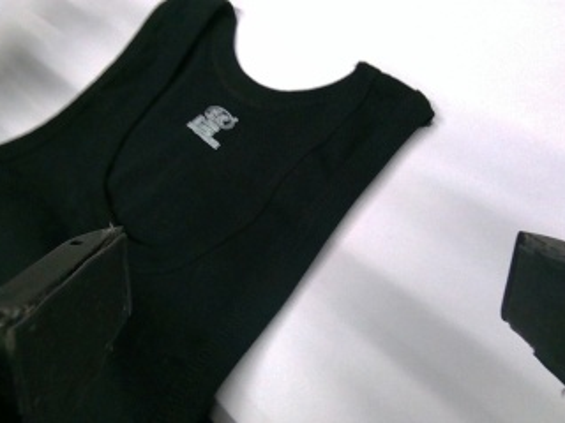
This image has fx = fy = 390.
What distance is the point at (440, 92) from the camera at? 0.207 m.
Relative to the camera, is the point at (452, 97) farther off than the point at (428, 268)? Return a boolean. True
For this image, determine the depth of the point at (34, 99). 0.290 m.
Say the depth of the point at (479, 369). 0.151 m.
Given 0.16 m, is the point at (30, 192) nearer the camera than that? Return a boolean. False
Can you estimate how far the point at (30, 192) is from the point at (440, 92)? 0.256 m.
